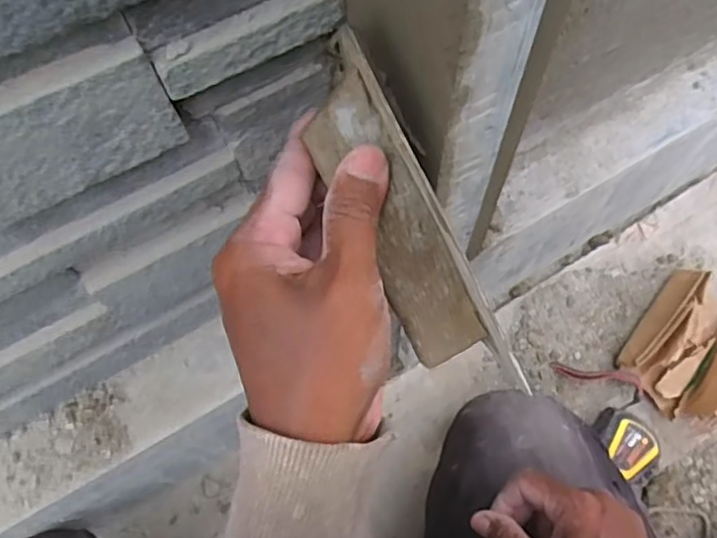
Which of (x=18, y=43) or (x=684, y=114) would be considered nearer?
(x=18, y=43)

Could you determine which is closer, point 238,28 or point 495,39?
point 495,39

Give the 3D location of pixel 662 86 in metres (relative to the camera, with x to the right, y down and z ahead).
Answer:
(0.263, -0.158, 0.538)

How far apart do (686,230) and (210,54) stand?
1.958 feet

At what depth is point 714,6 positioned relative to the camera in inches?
19.33

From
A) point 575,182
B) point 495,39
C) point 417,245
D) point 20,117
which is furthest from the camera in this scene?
point 575,182

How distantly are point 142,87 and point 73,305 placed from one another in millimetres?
172

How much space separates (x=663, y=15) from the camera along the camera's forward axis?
1.475 ft

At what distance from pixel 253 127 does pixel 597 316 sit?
463 millimetres

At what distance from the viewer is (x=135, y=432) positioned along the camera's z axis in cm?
44.9

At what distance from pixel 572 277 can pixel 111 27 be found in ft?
1.741

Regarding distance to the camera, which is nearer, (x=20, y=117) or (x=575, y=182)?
(x=20, y=117)

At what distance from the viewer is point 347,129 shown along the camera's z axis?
26.0 centimetres

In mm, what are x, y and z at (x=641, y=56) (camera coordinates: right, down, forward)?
(224, -168, 493)

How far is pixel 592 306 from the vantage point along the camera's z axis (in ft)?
2.141

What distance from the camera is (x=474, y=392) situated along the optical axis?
64.0cm

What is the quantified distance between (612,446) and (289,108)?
1.557 ft

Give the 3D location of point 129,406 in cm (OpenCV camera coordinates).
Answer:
(-15.7, 9.5, 45.5)

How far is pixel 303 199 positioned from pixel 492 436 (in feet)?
1.111

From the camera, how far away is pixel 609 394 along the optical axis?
64.5 cm

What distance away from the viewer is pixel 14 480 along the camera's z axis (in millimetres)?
440

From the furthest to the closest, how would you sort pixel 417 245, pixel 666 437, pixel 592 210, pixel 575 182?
pixel 666 437
pixel 592 210
pixel 575 182
pixel 417 245

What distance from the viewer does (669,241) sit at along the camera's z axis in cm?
67.6
